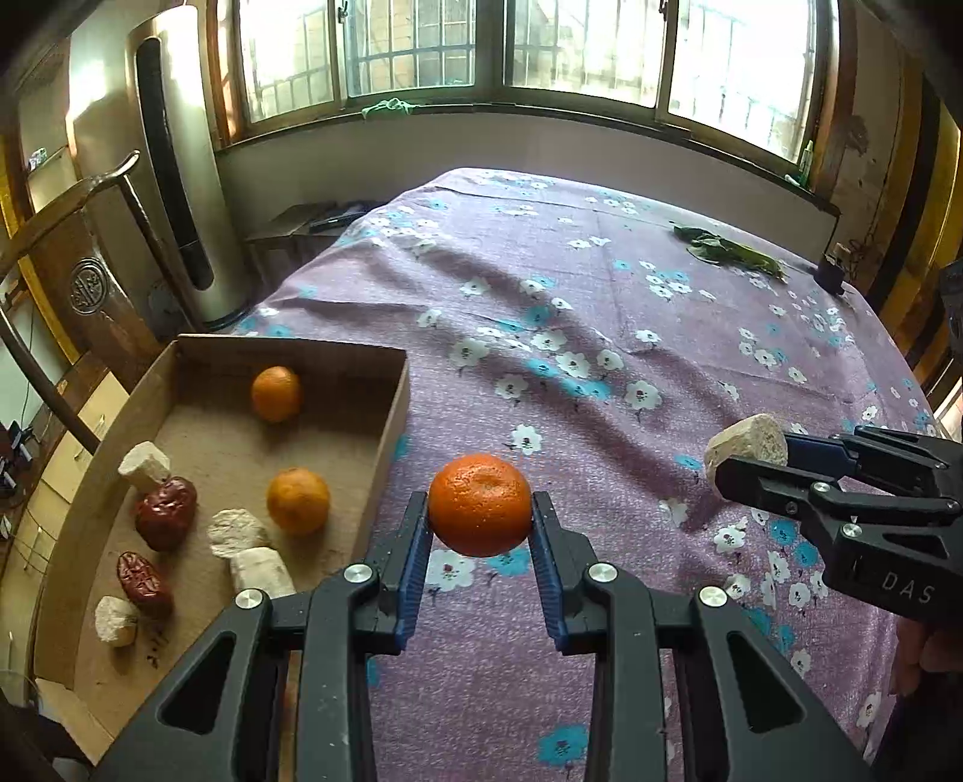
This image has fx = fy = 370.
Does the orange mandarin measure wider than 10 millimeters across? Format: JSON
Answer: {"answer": true}
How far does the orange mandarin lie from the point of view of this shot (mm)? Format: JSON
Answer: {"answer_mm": 104}
